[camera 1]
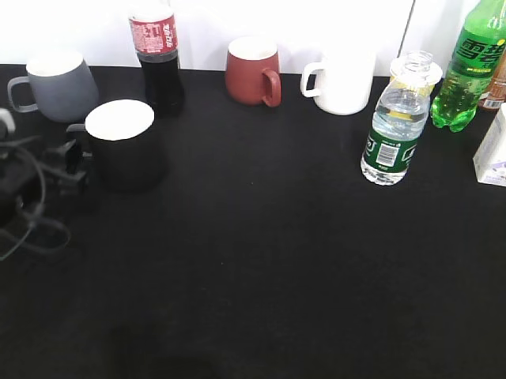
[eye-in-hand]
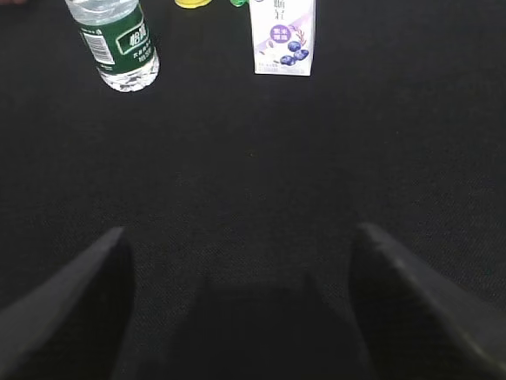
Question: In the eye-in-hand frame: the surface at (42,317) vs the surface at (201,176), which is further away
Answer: surface at (201,176)

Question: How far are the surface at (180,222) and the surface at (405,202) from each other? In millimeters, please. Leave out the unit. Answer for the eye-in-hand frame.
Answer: 154

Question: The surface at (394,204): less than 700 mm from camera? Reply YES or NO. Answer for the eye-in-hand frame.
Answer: YES

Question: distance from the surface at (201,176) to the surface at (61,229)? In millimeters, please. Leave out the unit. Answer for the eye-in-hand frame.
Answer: 105

